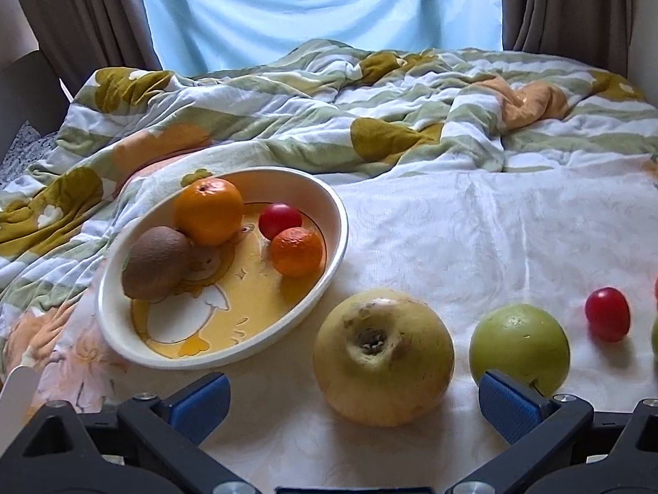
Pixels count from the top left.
1. To reach where the green apple seen at (518, 345) sits, must the cloth seen at (489, 229) move closer to the camera or farther from the camera?
Closer.
2. Would a person carrying the kiwi over to the red plum have to move it toward the right or the left side of the photo?
Right.
3. If the robot picked up the red plum, which way would it have to carry it in the image to reach the green apple seen at (518, 345), down or up?
Down.
